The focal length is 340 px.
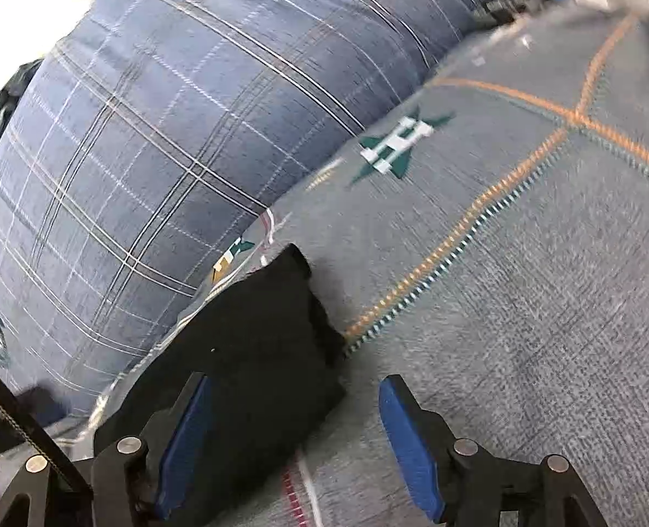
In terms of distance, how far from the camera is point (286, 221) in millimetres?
314

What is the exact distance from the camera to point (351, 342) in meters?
0.17

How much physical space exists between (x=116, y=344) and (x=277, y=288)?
1.332 feet

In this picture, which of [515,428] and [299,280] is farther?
[299,280]

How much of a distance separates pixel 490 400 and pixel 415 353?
0.04 meters

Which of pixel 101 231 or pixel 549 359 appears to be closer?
pixel 549 359

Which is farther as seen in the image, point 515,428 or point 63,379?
point 63,379

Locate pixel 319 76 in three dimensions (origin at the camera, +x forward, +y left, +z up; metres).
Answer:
(0.349, 0.001, 0.218)

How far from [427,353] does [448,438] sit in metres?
0.06

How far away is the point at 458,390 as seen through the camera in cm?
11.5

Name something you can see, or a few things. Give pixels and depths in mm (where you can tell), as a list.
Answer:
- folded pants (256, 374)
- big pillow (168, 144): 364 mm
- bedsheet (545, 297): 108 mm

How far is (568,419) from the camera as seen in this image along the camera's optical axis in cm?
7.9

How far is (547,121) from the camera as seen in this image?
0.15m

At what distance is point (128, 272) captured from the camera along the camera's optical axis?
1.356 ft

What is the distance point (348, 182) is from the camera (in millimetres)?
273

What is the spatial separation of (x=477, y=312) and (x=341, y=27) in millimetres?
365

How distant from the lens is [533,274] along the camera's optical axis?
0.384 ft

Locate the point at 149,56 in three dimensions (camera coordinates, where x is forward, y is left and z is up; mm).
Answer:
(327, 213, 272)
